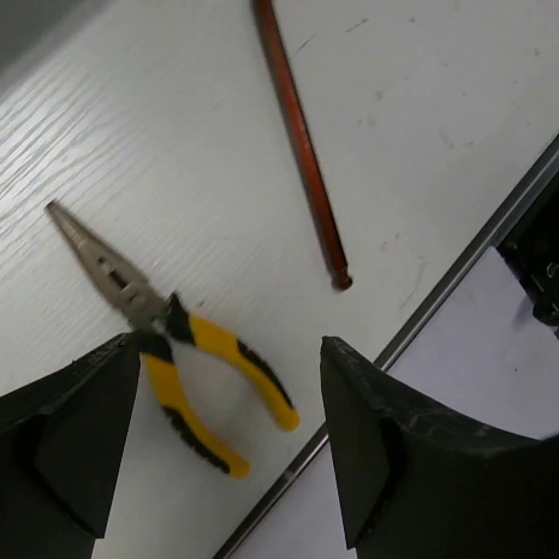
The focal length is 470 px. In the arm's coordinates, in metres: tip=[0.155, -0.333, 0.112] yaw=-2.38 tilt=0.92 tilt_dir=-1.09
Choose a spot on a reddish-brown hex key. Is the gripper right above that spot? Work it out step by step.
Reddish-brown hex key: pixel (284, 89)
Where the gripper would land: (174, 324)
Gap right in the image: about 0.057 m
Gap up in the image: about 0.122 m
Image right, in the arm's axes = (cos(yaw), sin(yaw)) = (cos(-2.38), sin(-2.38)) = (-0.724, -0.690)
Image up, in the arm's axes = (-sin(yaw), cos(yaw)) = (0.690, -0.724)
Move = gap right * image right + gap up * image up = 0.057 * (-0.724, -0.690) + 0.122 * (0.690, -0.724) = (0.043, -0.128) m
New position = tip + move = (0.155, -0.333) + (0.043, -0.128) = (0.198, -0.461) m
Length of the move = sqrt(0.043^2 + (-0.128)^2) = 0.135 m
Lined up (within 0.02 m)? 0.135 >= 0.02, so no
